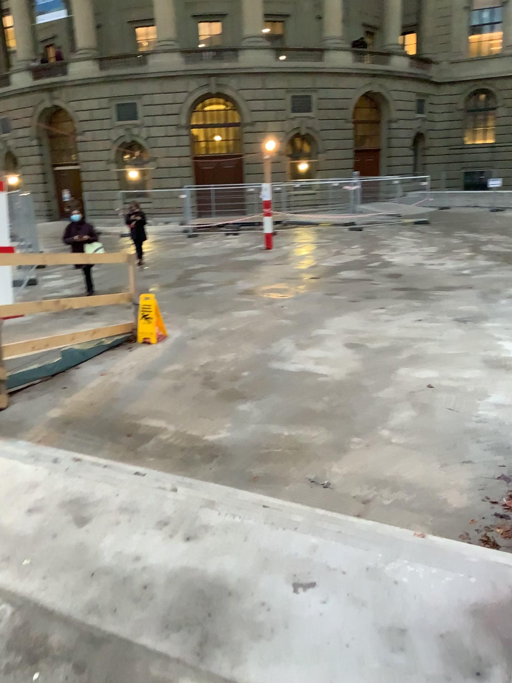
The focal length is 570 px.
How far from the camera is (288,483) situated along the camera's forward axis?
406 centimetres

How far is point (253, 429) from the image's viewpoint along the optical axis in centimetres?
489

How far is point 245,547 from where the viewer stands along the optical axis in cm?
208

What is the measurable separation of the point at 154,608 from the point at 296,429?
3.11 metres

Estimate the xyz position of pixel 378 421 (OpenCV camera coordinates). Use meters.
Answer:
(1.08, 0.76, 4.91)

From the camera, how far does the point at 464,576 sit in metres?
1.89

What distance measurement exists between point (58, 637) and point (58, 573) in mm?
303

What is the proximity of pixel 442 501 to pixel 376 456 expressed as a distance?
710 mm

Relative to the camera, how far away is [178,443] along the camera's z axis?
4715 millimetres

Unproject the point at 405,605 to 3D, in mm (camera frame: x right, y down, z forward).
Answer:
(471, 850, 1771)

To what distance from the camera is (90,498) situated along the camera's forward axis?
2.47 metres

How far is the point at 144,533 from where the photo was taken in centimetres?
222

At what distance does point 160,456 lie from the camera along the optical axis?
4496 millimetres

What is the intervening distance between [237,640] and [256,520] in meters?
0.66

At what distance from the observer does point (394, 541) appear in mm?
2254

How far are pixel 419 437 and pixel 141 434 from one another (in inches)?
91.5

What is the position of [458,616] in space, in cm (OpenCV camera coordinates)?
(62, 86, 172)
